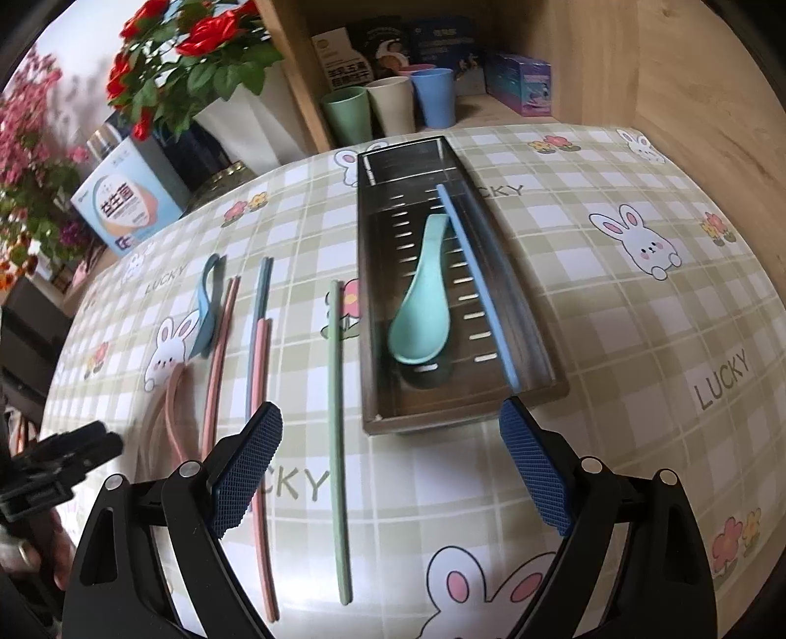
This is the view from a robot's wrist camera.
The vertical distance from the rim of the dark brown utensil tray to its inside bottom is 4.0 cm.
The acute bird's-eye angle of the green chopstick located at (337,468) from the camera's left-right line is 85°.
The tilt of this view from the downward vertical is 36°.
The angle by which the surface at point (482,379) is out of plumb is 88°.
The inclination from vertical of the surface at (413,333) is 82°.
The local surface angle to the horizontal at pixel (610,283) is 0°.
